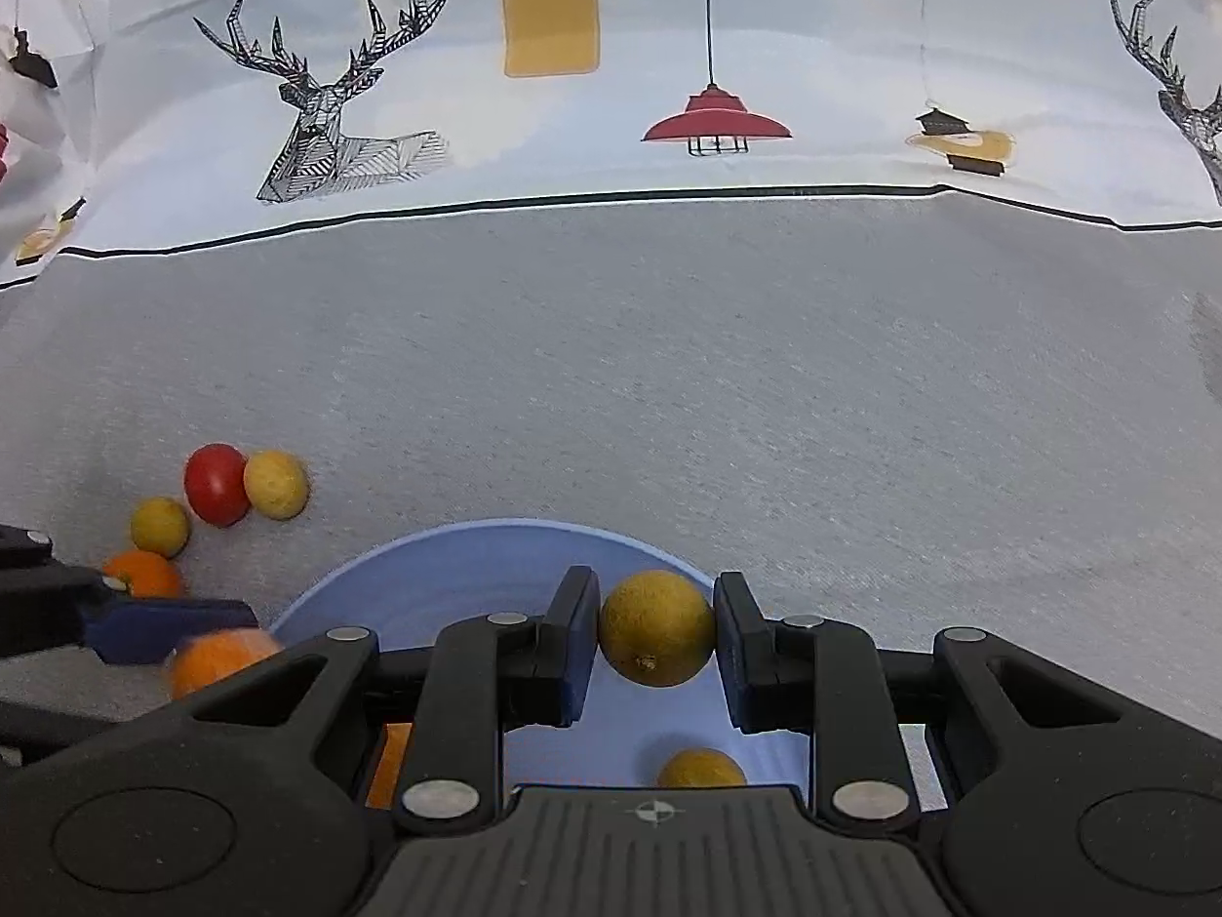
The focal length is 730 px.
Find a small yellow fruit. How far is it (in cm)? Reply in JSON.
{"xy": [657, 627], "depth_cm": 12.9}
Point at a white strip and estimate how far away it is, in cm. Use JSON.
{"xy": [665, 57], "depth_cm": 40.9}
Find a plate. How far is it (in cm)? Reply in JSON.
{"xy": [392, 578], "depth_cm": 22.6}
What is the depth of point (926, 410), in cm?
27.9
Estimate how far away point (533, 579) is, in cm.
23.3
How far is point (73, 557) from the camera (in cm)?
24.7
